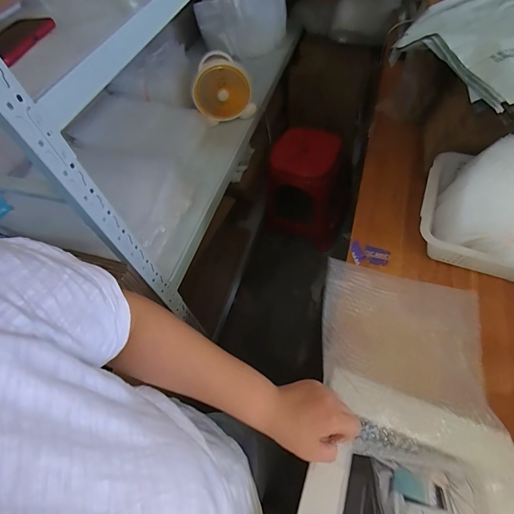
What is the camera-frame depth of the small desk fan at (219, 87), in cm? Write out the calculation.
Opposite edges: (216, 50), (216, 124)
True size across the line of sight ~ 26.7 cm
Size in the image = 124 - 50 = 74 px
Focal length ~ 340 px
Depth = focal length * true size / size in the image = 340 * 26.7 / 74 = 122.7 cm
